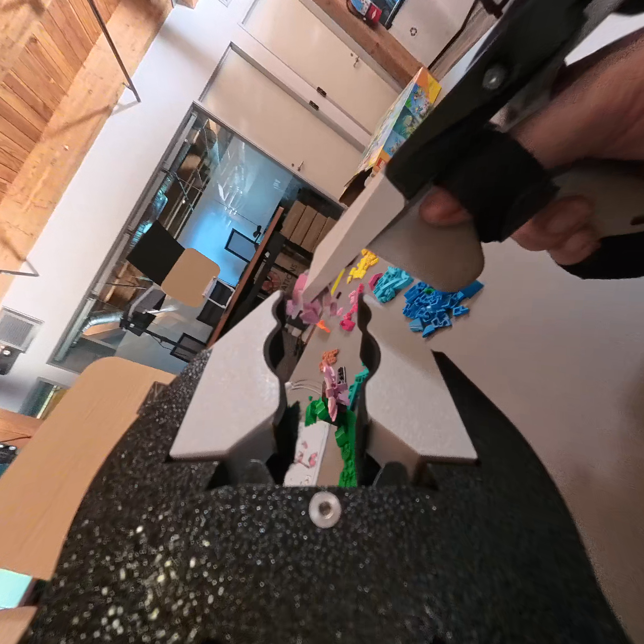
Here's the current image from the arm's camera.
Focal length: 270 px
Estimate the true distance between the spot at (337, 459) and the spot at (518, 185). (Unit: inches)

11.8

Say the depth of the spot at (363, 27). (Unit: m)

2.701

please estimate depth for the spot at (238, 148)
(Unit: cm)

378.9

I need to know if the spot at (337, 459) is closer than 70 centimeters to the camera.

yes

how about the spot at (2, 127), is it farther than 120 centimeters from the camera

yes

